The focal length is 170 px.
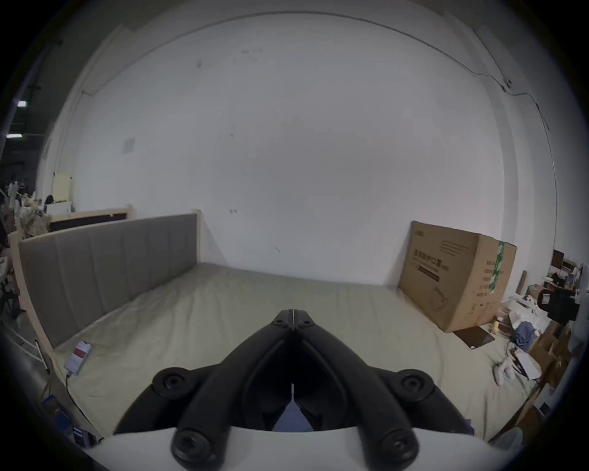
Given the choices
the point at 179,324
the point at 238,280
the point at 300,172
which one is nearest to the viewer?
the point at 179,324

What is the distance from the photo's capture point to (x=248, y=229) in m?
1.137

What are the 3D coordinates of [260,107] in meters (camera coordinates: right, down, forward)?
(-0.239, -0.913, 0.998)

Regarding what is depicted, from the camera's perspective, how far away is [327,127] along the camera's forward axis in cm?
100.0

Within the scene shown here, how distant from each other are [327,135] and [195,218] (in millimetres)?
1044

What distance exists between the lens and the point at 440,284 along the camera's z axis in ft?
2.243

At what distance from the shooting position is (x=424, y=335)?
54.6 centimetres

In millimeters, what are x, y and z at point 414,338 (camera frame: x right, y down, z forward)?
(502, 432, 536)

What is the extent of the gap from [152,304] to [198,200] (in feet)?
2.630

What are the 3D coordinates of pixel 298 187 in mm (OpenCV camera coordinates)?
(26, -309, 1077)

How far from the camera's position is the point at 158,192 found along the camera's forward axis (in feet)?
3.703

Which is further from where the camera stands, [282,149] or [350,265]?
[350,265]

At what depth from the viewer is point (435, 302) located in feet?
2.257

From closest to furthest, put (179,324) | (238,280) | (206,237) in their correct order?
(179,324) < (238,280) < (206,237)

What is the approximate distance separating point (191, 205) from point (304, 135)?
944 millimetres

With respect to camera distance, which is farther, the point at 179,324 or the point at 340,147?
the point at 340,147

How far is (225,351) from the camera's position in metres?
0.436

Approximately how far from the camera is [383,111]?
0.943 metres

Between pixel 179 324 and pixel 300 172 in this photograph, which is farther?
pixel 300 172

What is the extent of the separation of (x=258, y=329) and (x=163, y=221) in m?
0.717

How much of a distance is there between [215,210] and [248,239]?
0.317m

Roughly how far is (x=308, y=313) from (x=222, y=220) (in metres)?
0.830

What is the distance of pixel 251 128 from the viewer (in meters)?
1.028
